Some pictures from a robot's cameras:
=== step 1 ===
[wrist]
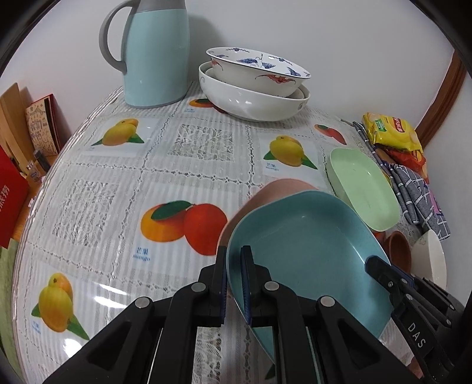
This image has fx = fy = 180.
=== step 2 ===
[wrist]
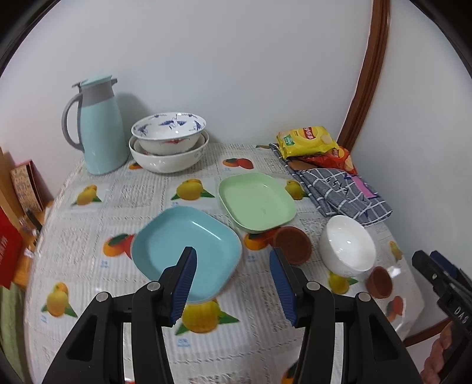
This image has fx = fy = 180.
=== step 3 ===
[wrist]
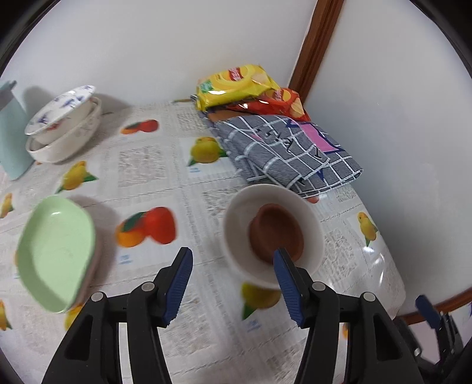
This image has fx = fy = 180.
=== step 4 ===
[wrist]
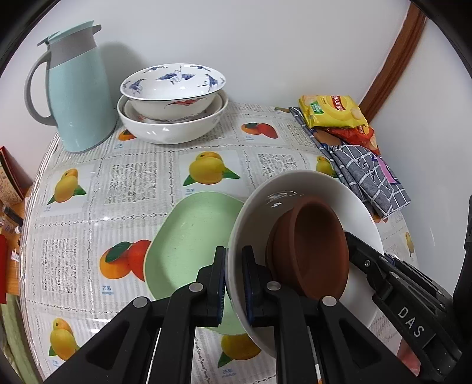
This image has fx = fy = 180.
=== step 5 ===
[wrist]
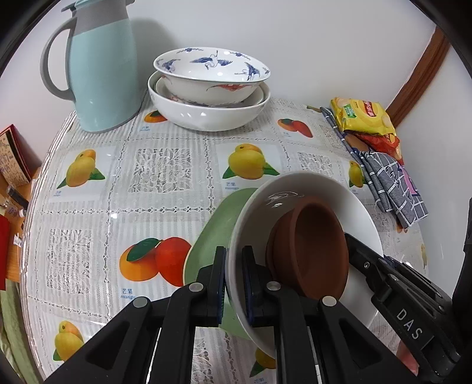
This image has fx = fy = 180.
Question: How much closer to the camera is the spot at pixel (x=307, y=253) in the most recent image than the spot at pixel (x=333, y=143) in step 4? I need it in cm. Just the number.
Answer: 27.8

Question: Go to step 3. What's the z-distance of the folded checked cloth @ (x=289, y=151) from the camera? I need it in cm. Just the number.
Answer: 31.1

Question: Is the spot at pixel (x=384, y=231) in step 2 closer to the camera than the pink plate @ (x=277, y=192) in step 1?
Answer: No

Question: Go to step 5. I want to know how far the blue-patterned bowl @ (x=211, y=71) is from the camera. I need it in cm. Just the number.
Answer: 27.6

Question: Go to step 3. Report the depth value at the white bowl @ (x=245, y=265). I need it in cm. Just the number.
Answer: 17.0

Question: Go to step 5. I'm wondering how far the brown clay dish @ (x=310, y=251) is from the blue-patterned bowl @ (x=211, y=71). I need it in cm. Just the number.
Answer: 34.3

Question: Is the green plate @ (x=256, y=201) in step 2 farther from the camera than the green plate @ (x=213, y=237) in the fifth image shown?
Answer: Yes

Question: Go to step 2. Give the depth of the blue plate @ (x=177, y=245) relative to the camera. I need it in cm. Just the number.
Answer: 26.6

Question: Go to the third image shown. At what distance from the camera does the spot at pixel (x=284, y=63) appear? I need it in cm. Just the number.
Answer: 43.0

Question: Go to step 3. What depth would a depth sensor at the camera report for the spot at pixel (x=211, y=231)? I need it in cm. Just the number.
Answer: 23.1

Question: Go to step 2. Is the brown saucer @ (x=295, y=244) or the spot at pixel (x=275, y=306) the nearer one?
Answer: spot at pixel (x=275, y=306)

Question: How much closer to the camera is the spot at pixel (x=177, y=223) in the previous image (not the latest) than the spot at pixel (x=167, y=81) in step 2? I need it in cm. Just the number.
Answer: 18.2

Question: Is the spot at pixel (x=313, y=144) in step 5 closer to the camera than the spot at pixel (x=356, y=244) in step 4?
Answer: No

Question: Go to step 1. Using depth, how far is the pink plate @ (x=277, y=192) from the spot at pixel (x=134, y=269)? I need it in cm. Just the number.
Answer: 15.0

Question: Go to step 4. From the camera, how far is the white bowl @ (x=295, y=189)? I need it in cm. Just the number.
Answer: 12.5

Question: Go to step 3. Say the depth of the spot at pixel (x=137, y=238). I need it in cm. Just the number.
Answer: 20.4

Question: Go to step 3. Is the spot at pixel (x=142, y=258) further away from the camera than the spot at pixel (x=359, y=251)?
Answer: No

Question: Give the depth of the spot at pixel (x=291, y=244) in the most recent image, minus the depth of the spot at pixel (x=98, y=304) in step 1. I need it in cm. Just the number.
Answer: -2.5

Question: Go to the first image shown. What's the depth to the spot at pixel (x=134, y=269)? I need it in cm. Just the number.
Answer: 13.4

